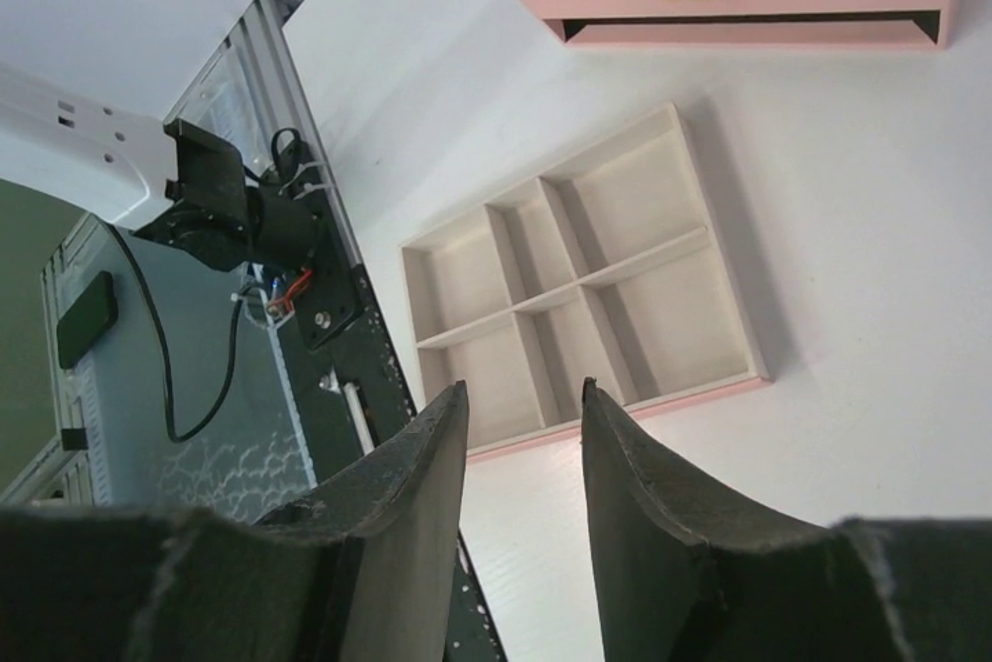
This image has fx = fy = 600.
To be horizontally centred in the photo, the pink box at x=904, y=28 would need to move left.
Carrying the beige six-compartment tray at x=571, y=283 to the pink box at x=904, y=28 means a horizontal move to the right in the frame.
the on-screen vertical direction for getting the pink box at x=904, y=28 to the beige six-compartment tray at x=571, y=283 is down
